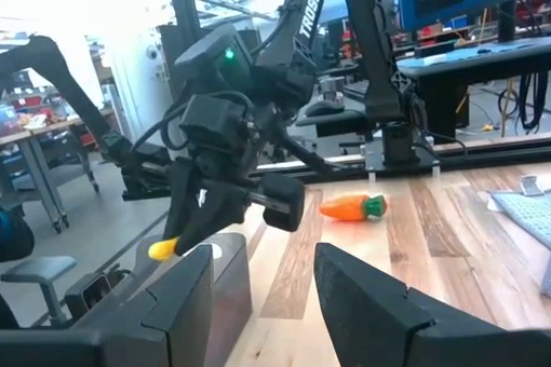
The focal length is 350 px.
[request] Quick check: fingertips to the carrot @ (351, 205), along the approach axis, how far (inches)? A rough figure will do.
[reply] 15
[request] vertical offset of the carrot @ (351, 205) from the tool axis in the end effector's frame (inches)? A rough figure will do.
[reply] 5 down
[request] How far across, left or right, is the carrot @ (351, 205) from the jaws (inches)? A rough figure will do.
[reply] 6 right
